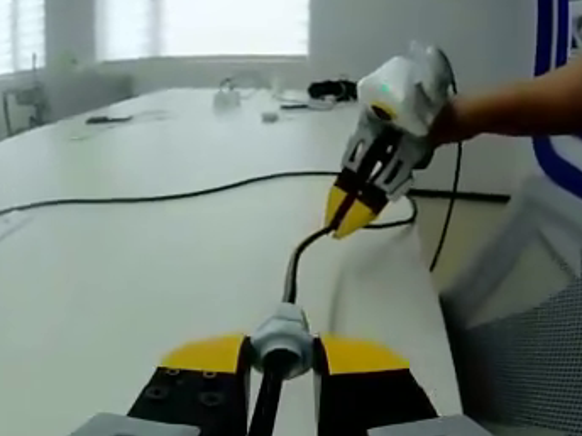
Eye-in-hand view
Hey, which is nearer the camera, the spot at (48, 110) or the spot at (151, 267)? The spot at (151, 267)
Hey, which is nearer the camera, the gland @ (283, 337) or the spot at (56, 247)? The gland @ (283, 337)
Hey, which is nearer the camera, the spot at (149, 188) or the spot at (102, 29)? The spot at (149, 188)
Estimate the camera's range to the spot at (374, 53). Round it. 7ft
